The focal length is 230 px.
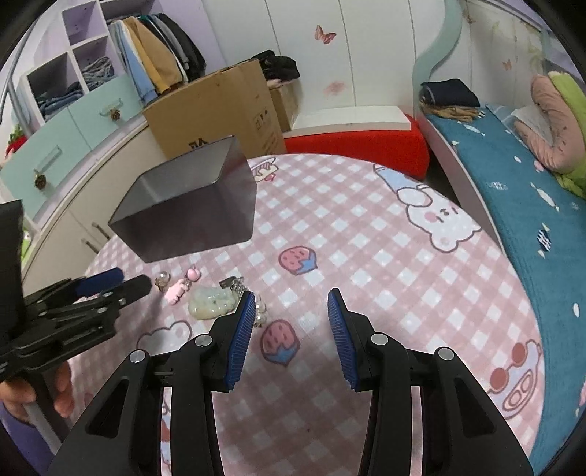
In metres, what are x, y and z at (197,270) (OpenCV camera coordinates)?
(-0.083, 0.024, 0.193)

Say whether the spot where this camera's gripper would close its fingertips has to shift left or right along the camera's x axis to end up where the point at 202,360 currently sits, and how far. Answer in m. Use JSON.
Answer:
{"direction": "left", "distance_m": 0.032}

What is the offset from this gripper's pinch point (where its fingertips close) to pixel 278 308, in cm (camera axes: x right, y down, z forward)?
(-0.9, 1.0, 2.9)

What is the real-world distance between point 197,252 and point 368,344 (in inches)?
7.49

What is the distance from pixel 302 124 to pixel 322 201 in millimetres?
1108

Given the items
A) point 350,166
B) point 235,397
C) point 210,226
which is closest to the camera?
point 235,397

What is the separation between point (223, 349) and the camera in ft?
0.248

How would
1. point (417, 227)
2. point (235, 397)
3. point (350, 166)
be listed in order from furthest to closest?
point (350, 166)
point (417, 227)
point (235, 397)

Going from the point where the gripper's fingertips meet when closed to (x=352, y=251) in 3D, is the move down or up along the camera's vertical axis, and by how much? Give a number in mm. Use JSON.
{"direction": "up", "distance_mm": 30}

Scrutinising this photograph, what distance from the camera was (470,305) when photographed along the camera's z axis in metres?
0.117

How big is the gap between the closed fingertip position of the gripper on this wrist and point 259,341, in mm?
41

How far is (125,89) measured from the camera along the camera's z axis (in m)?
0.645

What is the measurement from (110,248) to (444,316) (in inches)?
16.61

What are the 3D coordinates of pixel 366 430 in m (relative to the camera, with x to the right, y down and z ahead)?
(0.044, 0.108, 0.091)

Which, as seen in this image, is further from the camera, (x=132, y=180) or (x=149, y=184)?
(x=132, y=180)

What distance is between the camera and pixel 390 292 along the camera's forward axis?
14.3 cm

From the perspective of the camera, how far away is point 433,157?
3.725 feet

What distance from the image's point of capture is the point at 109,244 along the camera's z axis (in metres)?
0.287

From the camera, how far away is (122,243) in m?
0.274

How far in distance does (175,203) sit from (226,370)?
0.147 m

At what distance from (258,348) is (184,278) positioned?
0.328 ft

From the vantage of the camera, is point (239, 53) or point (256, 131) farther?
point (239, 53)

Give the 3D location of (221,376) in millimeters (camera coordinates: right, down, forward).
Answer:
(-23, 44, 64)

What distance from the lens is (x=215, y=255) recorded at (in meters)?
0.208

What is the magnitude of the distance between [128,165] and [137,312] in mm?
806

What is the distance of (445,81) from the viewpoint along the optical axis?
79.7 cm
